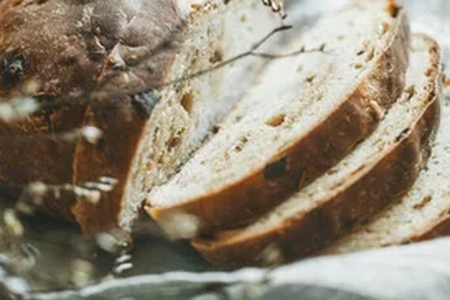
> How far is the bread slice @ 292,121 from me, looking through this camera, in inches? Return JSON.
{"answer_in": 21.4}
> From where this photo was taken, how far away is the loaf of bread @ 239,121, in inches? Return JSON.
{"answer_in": 22.6}
